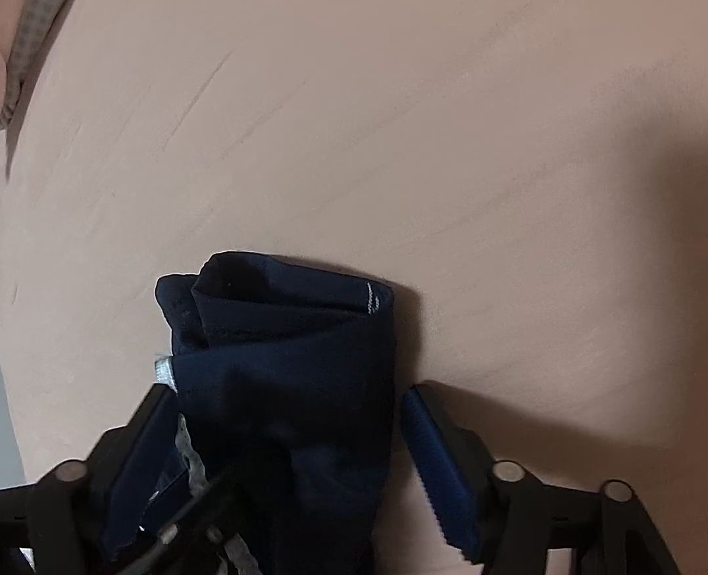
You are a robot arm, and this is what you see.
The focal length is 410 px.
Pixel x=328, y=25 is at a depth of 129 mm.
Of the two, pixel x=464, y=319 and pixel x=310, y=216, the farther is pixel x=310, y=216.
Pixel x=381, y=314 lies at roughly 116 mm from the camera.
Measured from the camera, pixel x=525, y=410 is 101 mm away.
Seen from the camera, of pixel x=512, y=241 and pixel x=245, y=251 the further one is pixel x=245, y=251.
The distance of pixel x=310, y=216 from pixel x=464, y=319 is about 61 mm.
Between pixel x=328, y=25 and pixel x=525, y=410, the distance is 138 mm.
